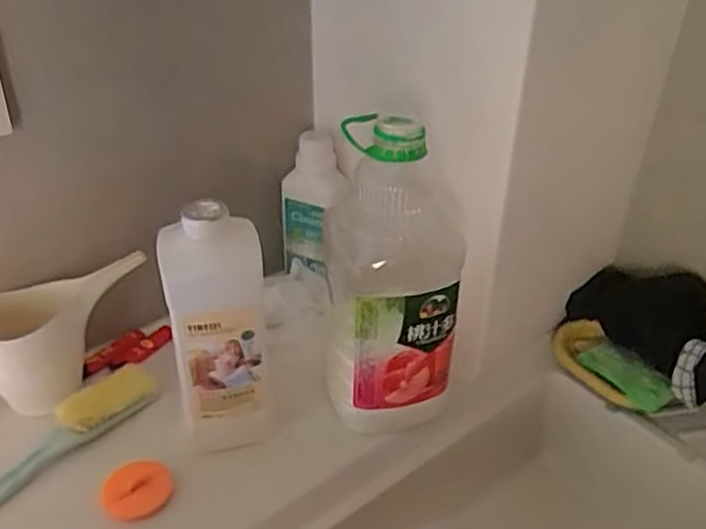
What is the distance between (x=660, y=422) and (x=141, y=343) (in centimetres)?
53.9

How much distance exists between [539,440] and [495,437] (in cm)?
7.3

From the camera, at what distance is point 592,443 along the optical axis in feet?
2.34

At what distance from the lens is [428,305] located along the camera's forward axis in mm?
560

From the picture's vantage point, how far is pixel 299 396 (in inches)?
26.19

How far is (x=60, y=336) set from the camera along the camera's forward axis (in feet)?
2.04

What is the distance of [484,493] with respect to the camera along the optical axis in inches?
27.73

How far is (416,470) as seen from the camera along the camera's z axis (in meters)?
0.63

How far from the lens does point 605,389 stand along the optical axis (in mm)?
683

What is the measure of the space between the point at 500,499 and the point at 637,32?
19.12 inches

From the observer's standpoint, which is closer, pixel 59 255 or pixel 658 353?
pixel 59 255

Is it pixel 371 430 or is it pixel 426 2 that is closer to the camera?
pixel 426 2

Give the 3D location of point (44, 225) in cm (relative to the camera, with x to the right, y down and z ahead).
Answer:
(-27.4, -3.5, 62.4)

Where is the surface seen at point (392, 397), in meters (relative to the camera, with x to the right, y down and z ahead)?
(0.036, 0.119, 0.608)

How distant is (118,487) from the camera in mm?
570

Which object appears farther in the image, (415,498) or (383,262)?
(415,498)

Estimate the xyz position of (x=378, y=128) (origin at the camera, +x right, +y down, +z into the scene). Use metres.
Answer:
(0.020, -0.104, 0.519)

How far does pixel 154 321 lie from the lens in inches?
29.36

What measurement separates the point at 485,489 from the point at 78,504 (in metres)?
0.39

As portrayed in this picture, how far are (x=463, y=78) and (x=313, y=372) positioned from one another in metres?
0.32

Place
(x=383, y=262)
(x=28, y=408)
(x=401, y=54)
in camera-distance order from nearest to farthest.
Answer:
1. (x=383, y=262)
2. (x=401, y=54)
3. (x=28, y=408)

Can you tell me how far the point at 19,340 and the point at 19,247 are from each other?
0.09 m

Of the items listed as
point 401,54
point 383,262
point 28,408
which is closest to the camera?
point 383,262
